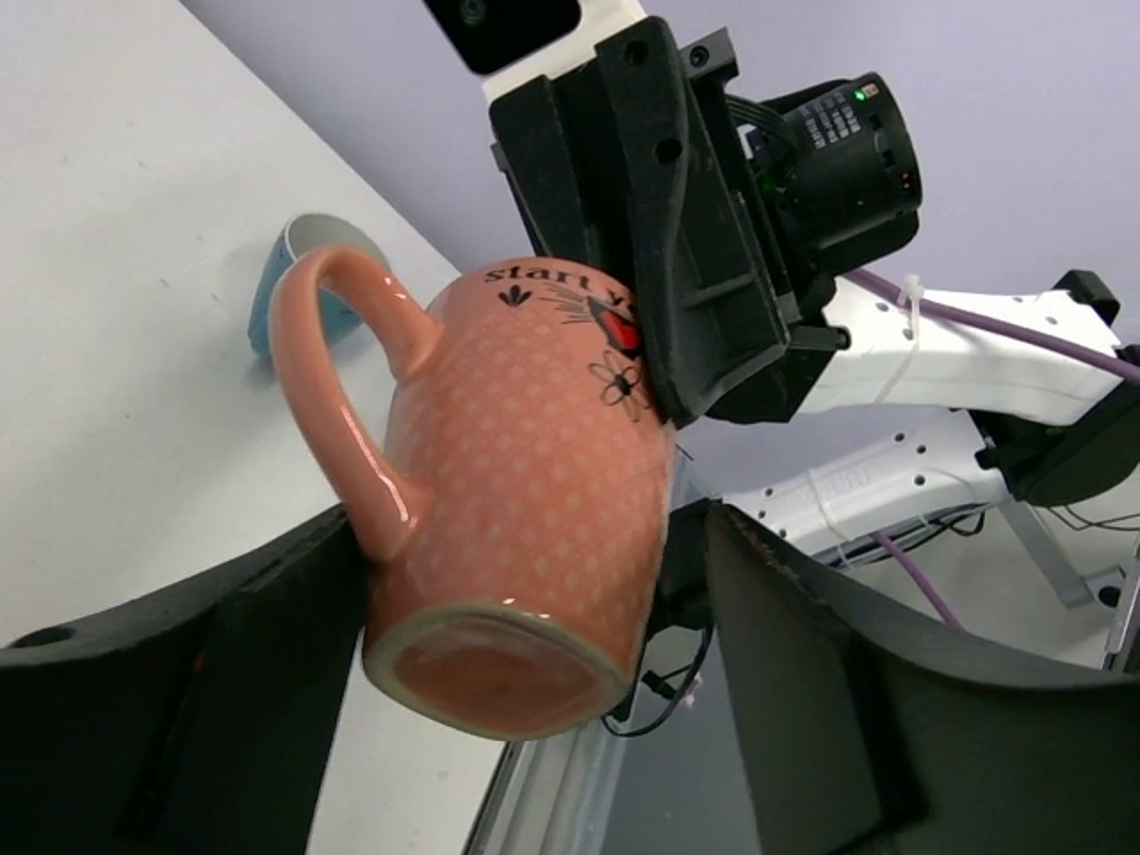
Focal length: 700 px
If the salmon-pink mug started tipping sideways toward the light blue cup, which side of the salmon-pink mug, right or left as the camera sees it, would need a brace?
left
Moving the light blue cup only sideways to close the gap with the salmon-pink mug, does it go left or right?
right
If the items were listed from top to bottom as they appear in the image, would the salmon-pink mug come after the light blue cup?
yes
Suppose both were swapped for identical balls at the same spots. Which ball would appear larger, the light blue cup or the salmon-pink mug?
the salmon-pink mug
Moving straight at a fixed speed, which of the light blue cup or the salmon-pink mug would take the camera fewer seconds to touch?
the salmon-pink mug
